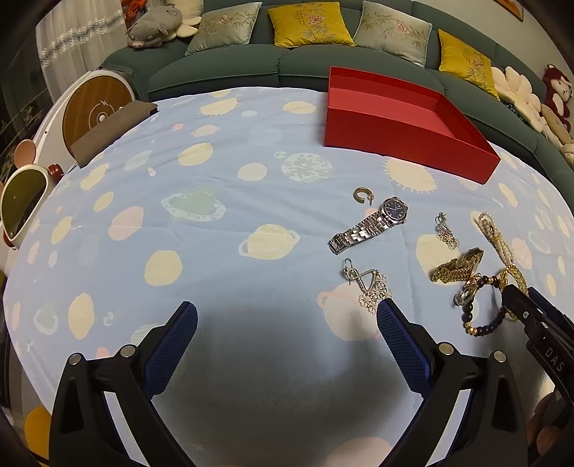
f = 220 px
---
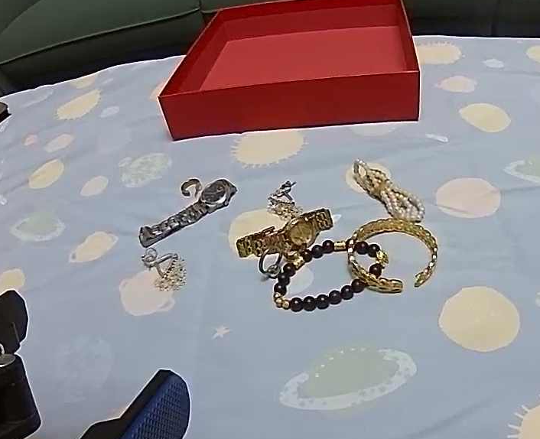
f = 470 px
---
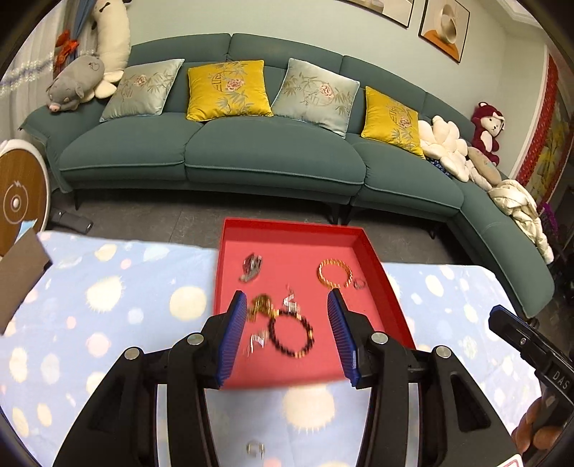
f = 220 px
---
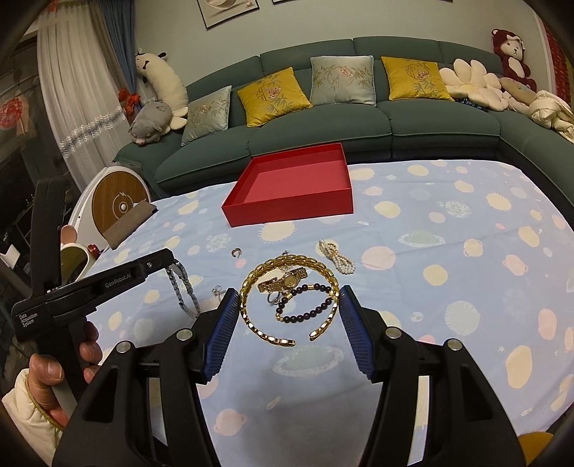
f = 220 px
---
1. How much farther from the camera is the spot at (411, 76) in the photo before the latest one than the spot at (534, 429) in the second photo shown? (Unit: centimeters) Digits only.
93.4
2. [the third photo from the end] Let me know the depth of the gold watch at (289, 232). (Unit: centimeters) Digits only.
32.4
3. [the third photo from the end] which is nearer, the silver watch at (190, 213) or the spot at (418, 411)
spot at (418, 411)
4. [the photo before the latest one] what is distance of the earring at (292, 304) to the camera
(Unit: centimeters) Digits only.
30.2
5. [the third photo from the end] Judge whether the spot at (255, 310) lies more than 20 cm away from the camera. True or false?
true
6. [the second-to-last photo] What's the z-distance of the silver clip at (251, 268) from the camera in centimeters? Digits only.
31.8
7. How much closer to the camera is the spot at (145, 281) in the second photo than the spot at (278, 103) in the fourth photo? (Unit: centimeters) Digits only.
86.1
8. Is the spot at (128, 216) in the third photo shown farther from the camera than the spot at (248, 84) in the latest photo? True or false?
false
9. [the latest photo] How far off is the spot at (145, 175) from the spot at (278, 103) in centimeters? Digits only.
99.1
